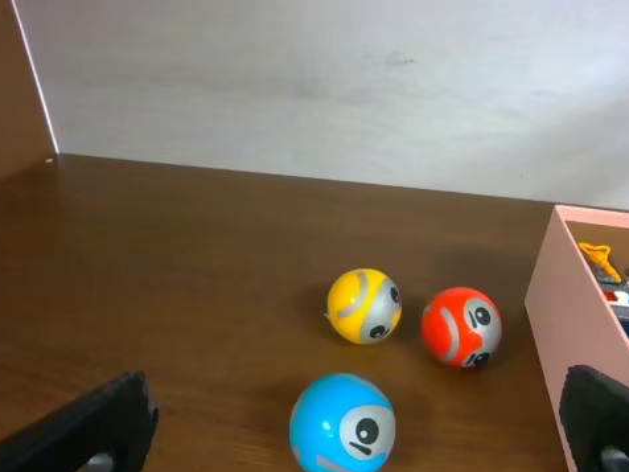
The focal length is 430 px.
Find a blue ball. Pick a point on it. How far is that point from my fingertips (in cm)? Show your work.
Where the fingertips would meet: pixel (358, 391), depth ~ 9.5 cm
Blue ball: pixel (341, 417), depth ~ 22.0 cm
Forward = object depth - fingertip depth = 22.0 - 9.5 = 12.5 cm
Right of the fingertips ~ -1.0 cm
Down from the fingertips ~ 5.7 cm
Distance = sqrt(forward**2 + right**2 + down**2) = sqrt(12.5**2 + (-1.0)**2 + 5.7**2) = 13.8 cm
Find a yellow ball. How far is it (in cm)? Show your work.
Pixel: (365, 299)
Edges: (364, 269), (364, 343)
Span in the image = 343 - 269 = 74 px
True span ~ 5.6 cm
Depth = focal length * true span / span in the image = 430 * 5.6 / 74 = 32.5 cm
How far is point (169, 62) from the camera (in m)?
0.594
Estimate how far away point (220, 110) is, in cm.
61.8
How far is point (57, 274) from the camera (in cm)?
40.8
